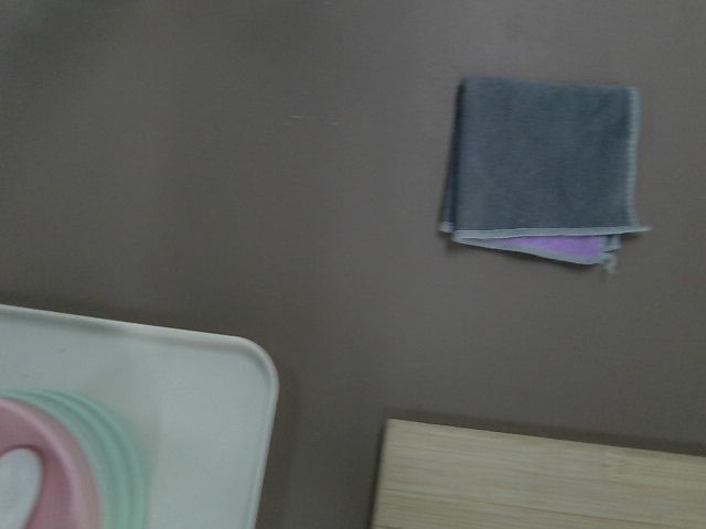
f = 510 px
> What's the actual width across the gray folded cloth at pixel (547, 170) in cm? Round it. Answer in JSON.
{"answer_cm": 13}
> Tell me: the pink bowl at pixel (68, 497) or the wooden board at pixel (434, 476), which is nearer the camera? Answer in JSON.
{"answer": "pink bowl"}
